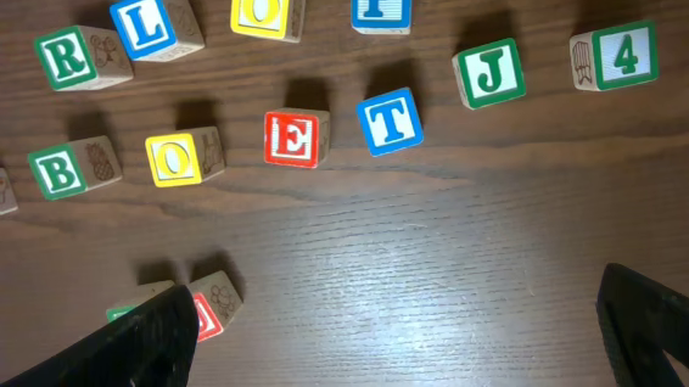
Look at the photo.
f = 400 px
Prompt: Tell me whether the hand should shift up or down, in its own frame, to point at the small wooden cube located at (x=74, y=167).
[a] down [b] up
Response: a

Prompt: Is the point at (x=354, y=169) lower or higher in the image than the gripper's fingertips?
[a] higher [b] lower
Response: a

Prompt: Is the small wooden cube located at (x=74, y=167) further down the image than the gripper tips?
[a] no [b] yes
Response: a

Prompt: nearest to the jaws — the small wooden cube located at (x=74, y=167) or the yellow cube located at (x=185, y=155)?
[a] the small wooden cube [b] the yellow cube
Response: b

